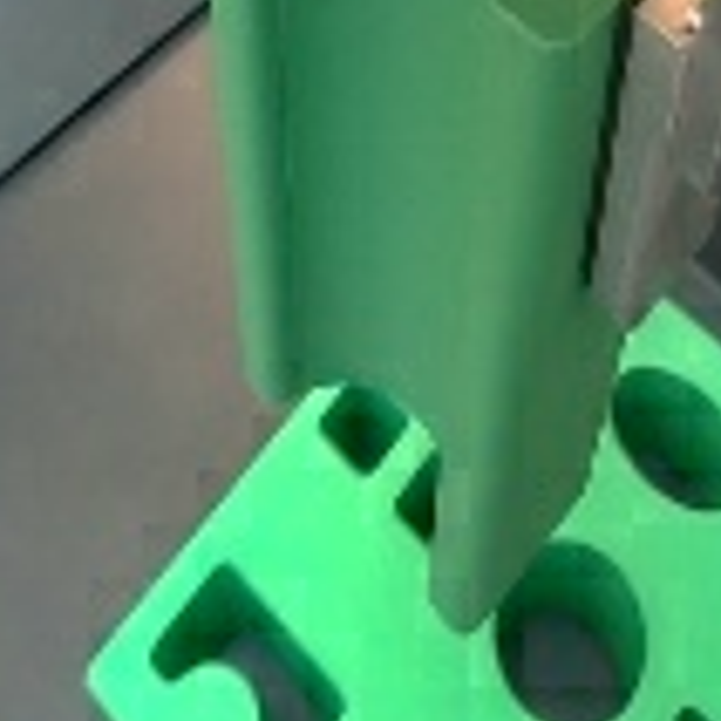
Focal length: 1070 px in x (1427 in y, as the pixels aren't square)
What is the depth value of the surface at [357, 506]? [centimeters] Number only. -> 38.9
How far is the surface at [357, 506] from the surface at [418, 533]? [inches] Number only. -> 1.3
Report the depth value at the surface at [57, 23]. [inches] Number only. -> 21.0
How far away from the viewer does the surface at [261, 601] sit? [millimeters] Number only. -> 377
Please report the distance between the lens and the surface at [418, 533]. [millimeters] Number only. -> 408
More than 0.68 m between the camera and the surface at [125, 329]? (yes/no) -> no
